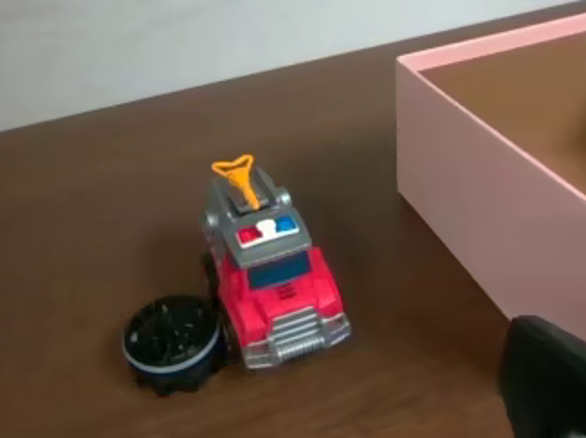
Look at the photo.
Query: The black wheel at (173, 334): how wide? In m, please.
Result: Roughly 0.052 meters.
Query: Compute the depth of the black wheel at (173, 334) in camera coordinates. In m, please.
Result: Roughly 0.306 meters.
